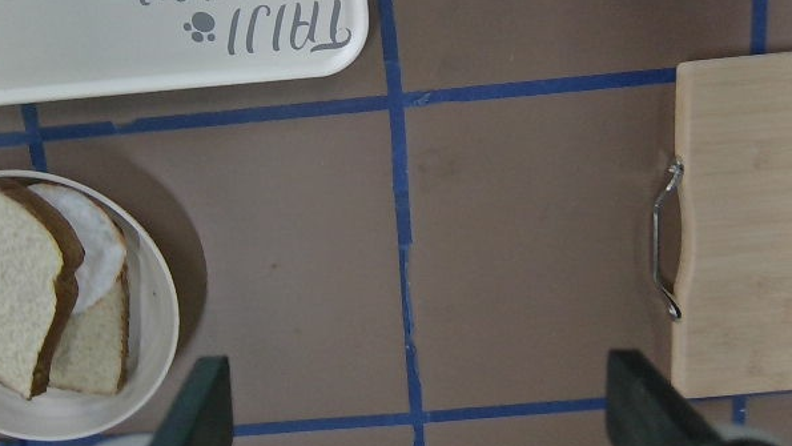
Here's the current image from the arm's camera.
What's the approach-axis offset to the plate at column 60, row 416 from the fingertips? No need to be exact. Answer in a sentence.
Along where the gripper points, the separation between its tips and the plate at column 60, row 416 is 28 centimeters.
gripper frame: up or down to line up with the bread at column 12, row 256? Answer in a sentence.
In the end effector's frame, the vertical direction toward the bread at column 12, row 256 is down.
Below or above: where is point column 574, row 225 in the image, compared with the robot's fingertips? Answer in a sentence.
In the image, point column 574, row 225 is above the robot's fingertips.
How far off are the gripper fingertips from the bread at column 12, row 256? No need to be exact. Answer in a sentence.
Measured from the fingertips, the bread at column 12, row 256 is 34 centimeters away.
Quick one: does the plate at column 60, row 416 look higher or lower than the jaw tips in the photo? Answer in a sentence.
In the photo, the plate at column 60, row 416 appears lower than the jaw tips.
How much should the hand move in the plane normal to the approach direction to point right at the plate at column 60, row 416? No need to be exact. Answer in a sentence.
To center the plate at column 60, row 416 on the tool axis, the gripper moves 24 centimeters to the left and 17 centimeters down.
